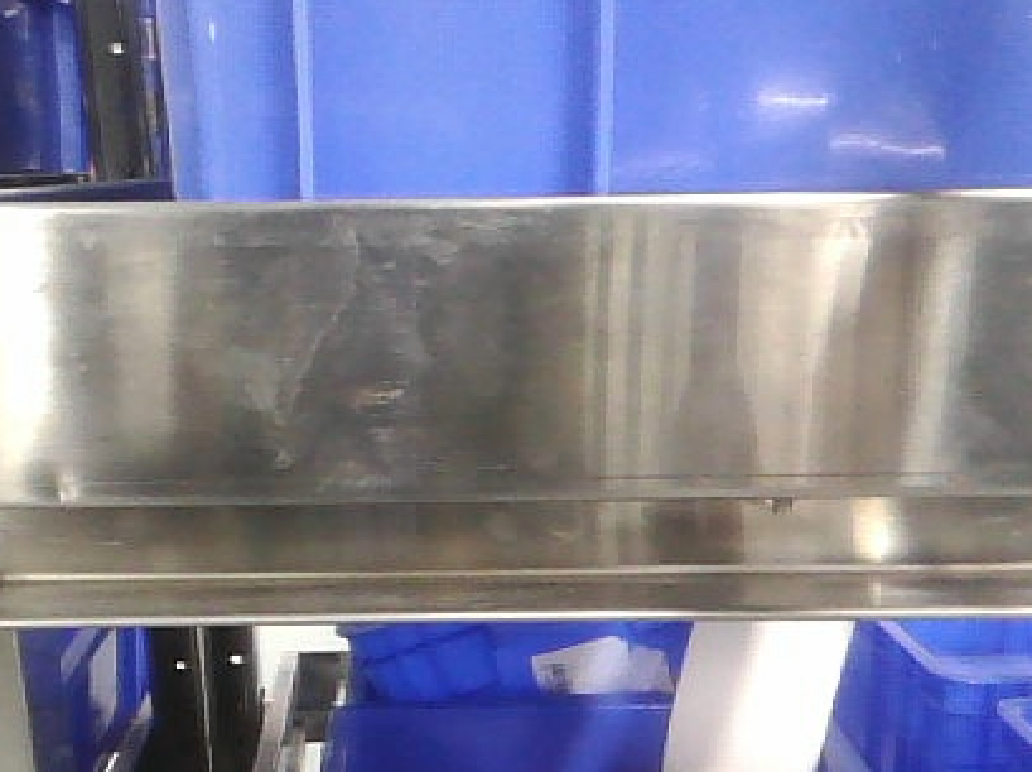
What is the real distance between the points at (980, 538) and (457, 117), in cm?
17.4
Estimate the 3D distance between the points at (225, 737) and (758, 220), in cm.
108.8
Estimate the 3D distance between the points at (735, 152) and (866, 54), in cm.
3.5
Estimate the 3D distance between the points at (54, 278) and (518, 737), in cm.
67.7
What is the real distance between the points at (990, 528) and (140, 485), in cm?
21.7
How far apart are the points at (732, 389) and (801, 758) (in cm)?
62.7
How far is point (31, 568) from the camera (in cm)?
32.6
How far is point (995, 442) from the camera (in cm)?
28.7
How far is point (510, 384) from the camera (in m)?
0.283
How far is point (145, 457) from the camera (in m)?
0.287
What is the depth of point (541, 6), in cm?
27.8
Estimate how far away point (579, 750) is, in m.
0.900
